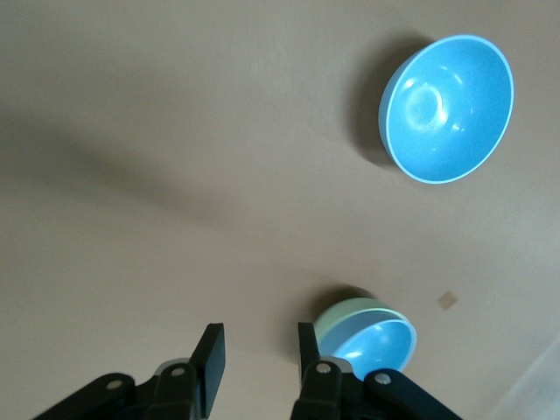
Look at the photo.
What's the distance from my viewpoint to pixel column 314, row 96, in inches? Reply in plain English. I'd say 13.2 inches.
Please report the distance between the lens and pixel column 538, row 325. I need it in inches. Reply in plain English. Close to 22.1 inches.
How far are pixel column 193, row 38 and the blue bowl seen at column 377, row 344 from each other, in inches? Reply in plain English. Around 16.2 inches, point to point.
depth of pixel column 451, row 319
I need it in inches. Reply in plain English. Approximately 20.0 inches.
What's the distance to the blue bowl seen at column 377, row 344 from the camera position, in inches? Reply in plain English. That's 17.5 inches.
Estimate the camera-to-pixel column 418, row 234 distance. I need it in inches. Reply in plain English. Around 17.0 inches.
